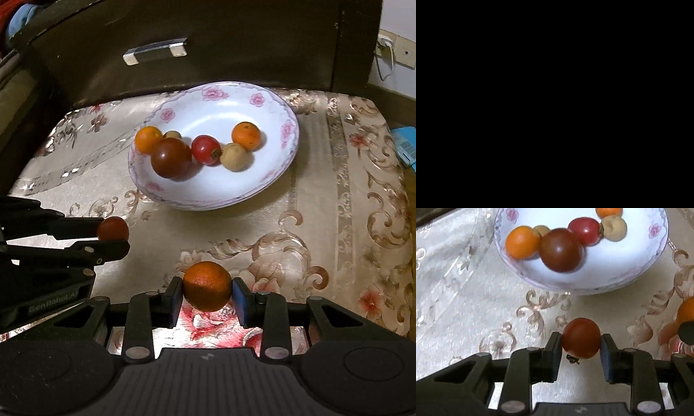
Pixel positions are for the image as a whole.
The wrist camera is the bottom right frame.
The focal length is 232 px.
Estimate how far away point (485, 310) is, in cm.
21.9
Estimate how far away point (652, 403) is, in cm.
6.2
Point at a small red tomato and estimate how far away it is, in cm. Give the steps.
Pixel: (581, 338)
Edge pixels: (578, 358), (584, 318)
Span in pixels = sqrt((584 - 578)^2 + (358 - 318)^2) = 40 px
Actual span ≈ 2.6 cm
Depth = focal length * actual span / span in pixels = 232 * 2.6 / 40 = 15.1 cm
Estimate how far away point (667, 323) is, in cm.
20.9
